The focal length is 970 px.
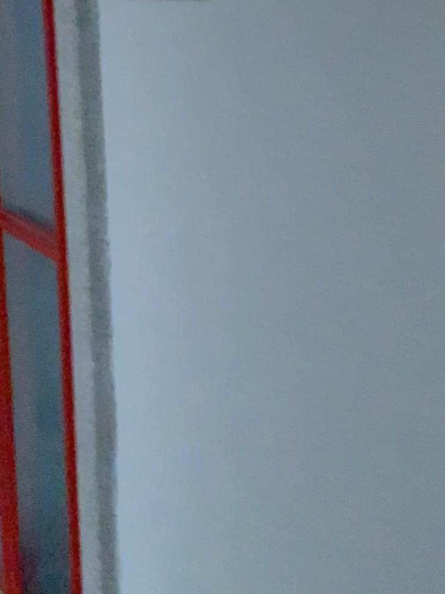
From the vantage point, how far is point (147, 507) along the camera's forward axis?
1199 millimetres

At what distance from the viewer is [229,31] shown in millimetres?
875

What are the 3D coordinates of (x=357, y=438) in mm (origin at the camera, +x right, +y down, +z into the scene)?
(110, 115, 805)

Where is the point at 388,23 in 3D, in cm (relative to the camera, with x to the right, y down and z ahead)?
(12, -20, 68)

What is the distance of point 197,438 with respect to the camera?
1.07 metres

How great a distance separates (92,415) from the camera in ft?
4.14

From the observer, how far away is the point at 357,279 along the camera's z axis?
769 millimetres

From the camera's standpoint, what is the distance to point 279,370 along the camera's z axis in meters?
0.90

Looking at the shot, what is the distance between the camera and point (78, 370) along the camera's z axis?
4.12 ft

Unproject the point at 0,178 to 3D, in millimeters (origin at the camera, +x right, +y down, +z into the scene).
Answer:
(-462, -248, 2037)

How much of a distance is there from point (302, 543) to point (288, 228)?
0.29 meters

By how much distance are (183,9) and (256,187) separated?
210 mm

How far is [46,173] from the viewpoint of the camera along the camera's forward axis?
192 cm

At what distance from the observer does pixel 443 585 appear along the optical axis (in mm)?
737
